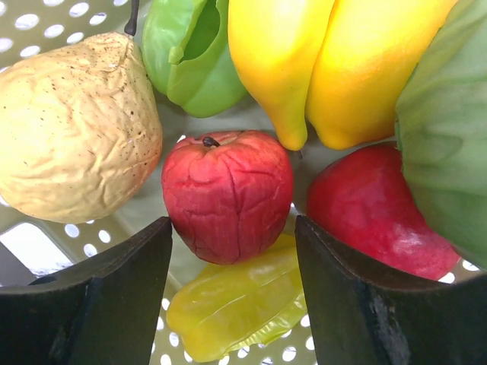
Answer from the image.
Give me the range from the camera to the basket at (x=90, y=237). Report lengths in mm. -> approximately 163 millimetres
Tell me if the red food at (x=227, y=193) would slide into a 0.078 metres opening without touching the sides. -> yes
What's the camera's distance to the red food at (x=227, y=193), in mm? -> approximately 123 millimetres
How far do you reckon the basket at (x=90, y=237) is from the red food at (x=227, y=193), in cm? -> approximately 9.1 centimetres
